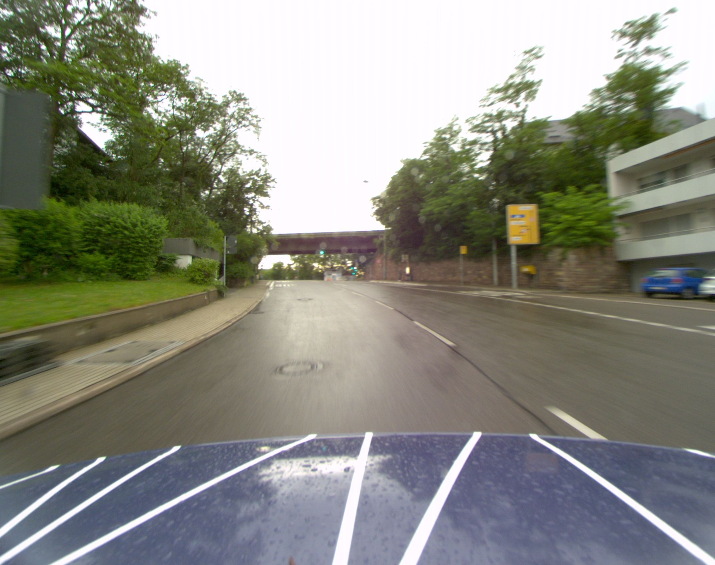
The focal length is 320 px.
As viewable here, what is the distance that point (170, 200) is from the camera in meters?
28.2

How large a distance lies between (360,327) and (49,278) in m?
13.7

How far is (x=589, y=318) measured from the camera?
913cm

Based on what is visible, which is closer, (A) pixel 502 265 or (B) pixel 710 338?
(B) pixel 710 338

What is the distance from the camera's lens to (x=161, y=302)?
10015mm

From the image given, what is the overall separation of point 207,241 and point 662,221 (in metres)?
27.1

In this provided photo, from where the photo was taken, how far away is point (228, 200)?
137 feet

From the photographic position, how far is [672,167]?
17.5 meters

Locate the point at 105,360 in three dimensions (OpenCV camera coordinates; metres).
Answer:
(-4.77, 1.47, 6.34)

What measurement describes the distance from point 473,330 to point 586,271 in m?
15.0

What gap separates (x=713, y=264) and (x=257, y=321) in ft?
73.7

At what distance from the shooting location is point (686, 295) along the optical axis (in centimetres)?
1360

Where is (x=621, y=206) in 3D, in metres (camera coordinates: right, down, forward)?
(15.93, -4.54, 18.57)

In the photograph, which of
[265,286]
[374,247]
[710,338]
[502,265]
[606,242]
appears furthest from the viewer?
[374,247]

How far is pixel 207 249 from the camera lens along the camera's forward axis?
18.8m

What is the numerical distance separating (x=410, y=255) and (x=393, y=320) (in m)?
32.2

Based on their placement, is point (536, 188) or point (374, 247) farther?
point (374, 247)

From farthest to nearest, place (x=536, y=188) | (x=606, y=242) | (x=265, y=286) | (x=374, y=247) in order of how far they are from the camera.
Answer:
1. (x=374, y=247)
2. (x=265, y=286)
3. (x=536, y=188)
4. (x=606, y=242)

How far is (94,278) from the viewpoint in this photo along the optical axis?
12.9 metres

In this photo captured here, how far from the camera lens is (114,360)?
20.4 feet

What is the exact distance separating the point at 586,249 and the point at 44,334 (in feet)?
75.2

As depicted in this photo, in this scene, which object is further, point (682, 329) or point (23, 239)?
point (23, 239)

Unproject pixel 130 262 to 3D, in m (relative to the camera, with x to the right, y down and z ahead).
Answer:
(-9.68, -0.87, 14.12)
